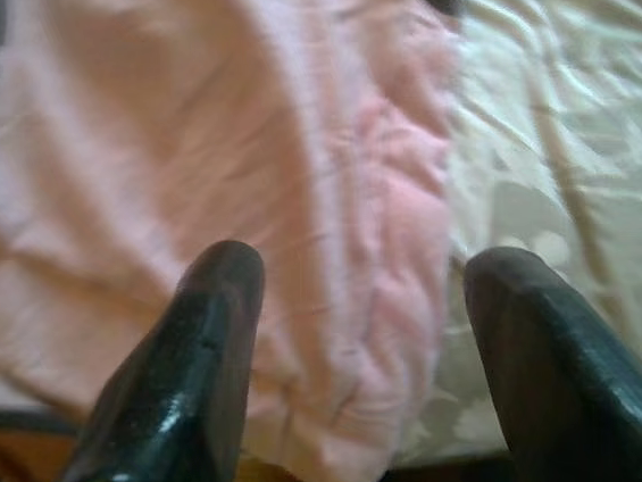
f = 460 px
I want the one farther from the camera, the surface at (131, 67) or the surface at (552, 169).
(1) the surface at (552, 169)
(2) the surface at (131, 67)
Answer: (1)
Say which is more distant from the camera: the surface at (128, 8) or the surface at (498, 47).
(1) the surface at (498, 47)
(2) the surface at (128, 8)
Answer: (1)
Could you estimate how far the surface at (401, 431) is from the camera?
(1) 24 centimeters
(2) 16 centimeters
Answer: (1)
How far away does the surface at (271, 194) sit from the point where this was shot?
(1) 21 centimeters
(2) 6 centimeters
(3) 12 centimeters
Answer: (1)
